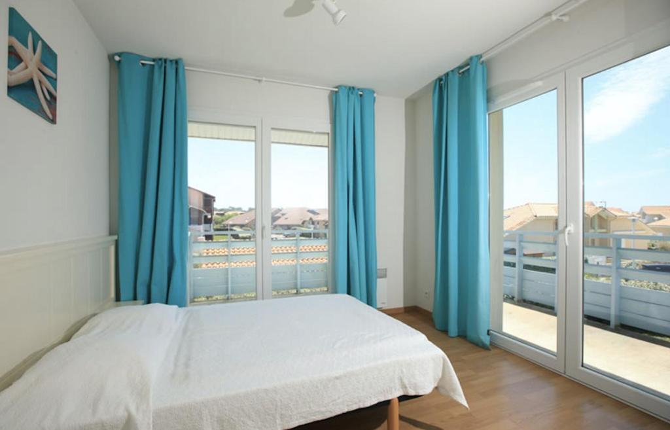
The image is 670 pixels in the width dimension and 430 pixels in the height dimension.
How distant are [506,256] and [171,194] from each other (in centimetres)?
314

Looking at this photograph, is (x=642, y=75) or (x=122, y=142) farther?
(x=122, y=142)

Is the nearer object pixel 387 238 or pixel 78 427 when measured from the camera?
pixel 78 427

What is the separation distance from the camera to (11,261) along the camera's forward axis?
4.29ft

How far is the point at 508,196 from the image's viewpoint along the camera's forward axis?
2.78 meters

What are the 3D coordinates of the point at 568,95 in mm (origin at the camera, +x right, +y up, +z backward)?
(1707, 869, -2221)

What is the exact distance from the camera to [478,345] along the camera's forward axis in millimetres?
2791

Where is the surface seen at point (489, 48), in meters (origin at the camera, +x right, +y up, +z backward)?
(1.35, 1.45, -2.66)

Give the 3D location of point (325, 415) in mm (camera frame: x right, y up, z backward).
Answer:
(-42, -893, -1353)

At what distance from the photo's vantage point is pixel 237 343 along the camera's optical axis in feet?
5.35

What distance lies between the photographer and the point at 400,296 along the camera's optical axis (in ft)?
12.5

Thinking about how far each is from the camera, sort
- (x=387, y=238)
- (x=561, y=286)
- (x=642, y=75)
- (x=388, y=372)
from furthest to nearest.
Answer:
(x=387, y=238) > (x=561, y=286) > (x=642, y=75) > (x=388, y=372)

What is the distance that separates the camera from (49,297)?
1612 millimetres

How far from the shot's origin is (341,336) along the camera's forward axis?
172 centimetres

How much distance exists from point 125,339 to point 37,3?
71.9 inches

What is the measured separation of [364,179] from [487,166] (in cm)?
125

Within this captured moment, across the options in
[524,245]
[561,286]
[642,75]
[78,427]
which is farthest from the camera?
[524,245]

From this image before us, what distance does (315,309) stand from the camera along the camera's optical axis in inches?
87.5

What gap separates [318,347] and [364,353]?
0.24 meters

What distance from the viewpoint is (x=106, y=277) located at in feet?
8.10

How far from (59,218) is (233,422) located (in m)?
1.61

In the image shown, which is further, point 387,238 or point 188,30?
point 387,238

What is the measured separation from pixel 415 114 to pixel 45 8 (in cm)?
344
